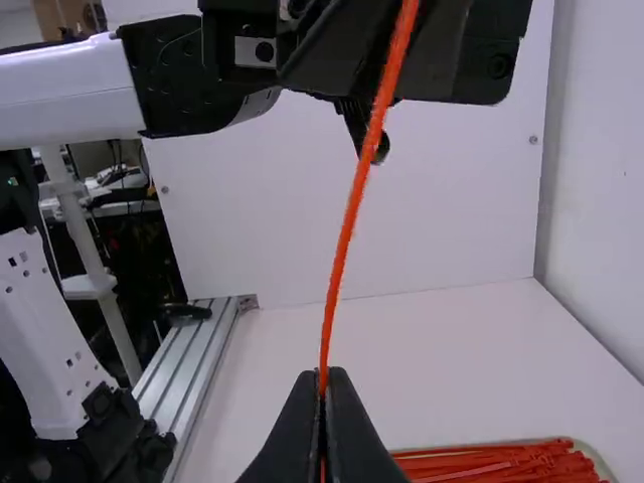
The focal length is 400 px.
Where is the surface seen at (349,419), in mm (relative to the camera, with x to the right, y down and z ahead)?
(5, 30, 68)

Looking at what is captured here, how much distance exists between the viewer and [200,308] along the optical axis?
0.824 m

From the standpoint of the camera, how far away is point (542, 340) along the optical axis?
681 millimetres

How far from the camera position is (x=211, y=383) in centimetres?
67.4

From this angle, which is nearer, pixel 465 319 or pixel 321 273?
pixel 465 319

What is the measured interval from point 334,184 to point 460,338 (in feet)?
1.229

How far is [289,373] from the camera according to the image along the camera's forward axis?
27.05 inches

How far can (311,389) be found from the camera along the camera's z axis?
80mm

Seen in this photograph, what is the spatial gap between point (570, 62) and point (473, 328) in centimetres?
50.7

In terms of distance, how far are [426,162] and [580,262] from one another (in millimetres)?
340

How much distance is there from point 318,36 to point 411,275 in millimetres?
806

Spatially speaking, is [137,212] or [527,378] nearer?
[527,378]

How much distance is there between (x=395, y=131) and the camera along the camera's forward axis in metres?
0.749

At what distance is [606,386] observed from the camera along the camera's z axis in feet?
1.878

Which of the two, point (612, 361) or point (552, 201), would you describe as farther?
point (552, 201)

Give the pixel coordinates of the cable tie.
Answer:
(351, 221)

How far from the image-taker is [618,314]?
2.095 ft

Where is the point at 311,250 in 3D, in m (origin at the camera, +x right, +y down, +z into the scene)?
(-0.025, 0.008, 0.842)
